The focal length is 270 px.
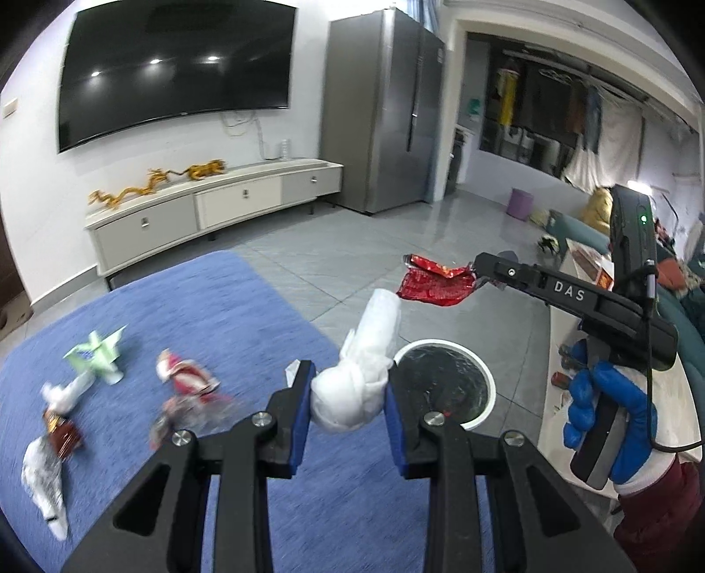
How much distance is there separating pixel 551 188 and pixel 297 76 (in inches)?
130.74

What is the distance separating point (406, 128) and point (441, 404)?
2.001 m

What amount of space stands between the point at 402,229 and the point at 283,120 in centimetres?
122.7

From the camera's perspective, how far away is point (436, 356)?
0.637 meters

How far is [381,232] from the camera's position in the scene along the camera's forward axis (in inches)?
72.07

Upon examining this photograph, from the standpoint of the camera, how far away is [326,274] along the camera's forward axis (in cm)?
132.5

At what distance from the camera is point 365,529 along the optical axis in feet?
0.506

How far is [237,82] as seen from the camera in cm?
117.4

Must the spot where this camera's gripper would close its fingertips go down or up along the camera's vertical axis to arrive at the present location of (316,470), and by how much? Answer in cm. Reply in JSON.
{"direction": "down", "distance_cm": 11.4}

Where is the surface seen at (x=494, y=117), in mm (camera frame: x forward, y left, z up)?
(2759, -2033, 2507)

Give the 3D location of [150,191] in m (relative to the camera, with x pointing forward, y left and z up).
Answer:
(1.093, 1.080, 0.574)

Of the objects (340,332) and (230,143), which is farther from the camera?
(230,143)

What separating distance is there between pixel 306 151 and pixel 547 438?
7.617ft

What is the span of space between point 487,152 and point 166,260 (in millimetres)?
3964

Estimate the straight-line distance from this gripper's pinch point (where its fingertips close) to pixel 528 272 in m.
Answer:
0.125

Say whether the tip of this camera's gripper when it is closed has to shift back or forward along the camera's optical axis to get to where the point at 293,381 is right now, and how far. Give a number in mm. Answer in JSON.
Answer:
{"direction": "back", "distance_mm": 31}

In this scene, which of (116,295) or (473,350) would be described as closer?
(116,295)

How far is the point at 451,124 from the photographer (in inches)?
87.65

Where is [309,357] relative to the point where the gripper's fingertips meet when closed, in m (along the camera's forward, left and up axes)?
(0.169, 0.044, -0.034)

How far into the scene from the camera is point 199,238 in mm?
1553

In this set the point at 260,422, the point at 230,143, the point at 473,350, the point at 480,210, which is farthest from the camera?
the point at 480,210

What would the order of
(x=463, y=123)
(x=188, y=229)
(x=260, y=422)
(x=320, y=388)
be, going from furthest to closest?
1. (x=463, y=123)
2. (x=188, y=229)
3. (x=320, y=388)
4. (x=260, y=422)

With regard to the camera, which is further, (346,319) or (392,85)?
(392,85)

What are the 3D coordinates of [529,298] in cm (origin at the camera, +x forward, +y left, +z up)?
(133.5, -106.1, -0.8)

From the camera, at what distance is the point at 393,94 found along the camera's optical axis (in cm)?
151.5

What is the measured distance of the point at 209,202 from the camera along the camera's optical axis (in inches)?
51.21

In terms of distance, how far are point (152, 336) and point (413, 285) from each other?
331 millimetres
